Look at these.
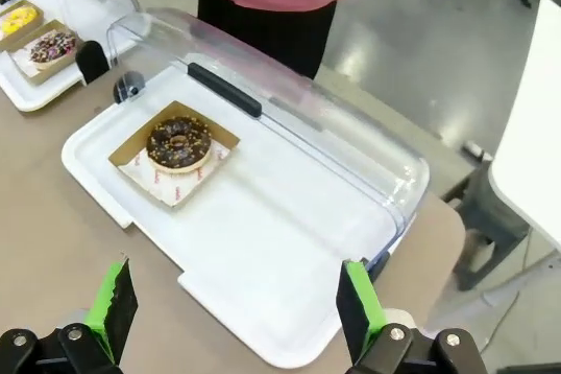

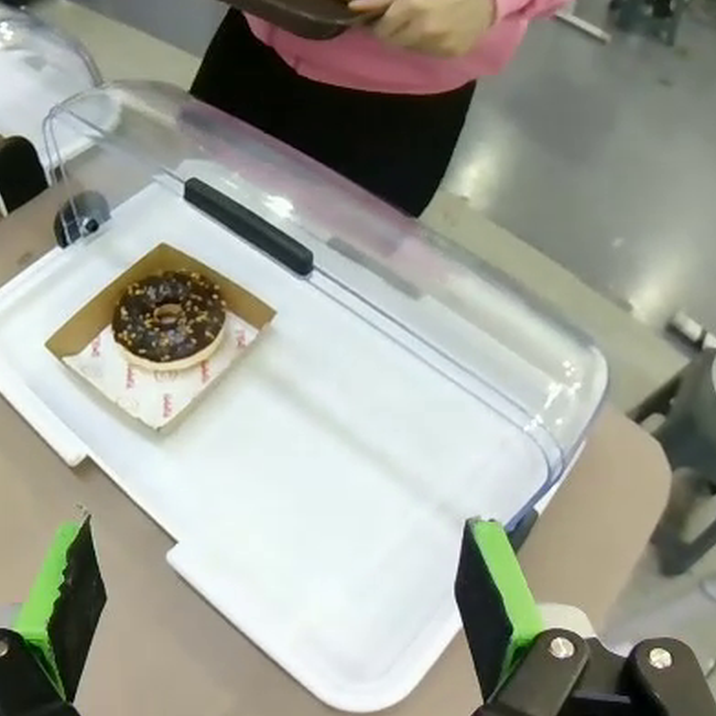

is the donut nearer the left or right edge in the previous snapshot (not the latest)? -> left
